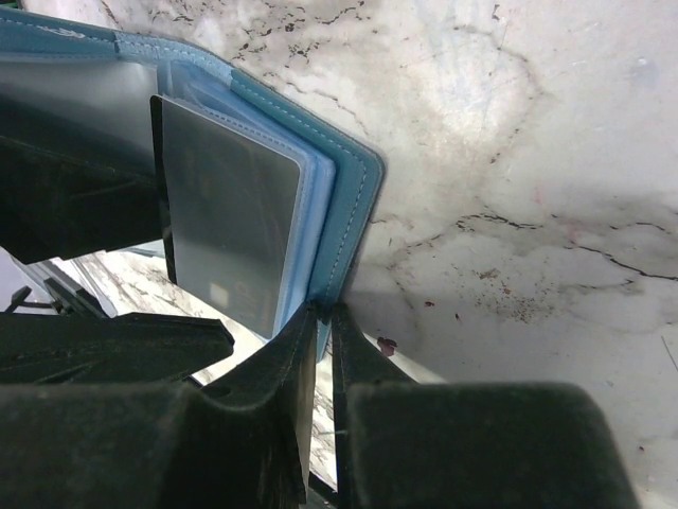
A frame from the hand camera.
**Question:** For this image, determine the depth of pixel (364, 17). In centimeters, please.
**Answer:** 9.3 centimeters

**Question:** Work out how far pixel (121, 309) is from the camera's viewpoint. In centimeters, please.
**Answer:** 36.5 centimeters

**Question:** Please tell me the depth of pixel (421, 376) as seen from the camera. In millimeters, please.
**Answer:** 141 millimeters

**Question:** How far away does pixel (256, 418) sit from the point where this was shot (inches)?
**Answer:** 2.4 inches

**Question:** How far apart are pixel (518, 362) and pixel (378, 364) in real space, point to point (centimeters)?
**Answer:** 4.5 centimeters

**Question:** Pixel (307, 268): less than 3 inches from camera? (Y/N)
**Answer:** N

